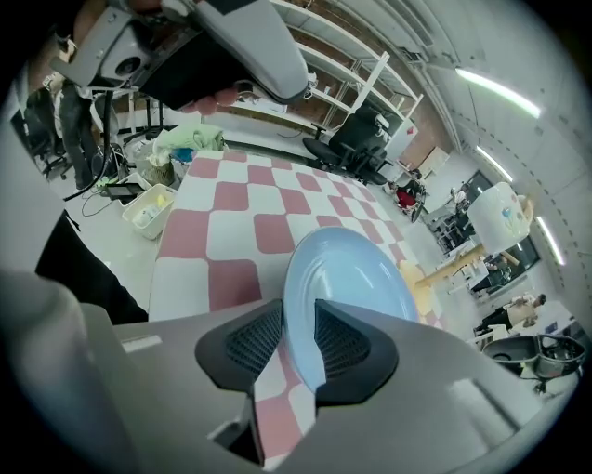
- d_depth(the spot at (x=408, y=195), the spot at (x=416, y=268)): 206 centimeters
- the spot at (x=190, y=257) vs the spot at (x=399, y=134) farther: The spot at (x=399, y=134)
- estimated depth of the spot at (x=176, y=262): 15 centimeters
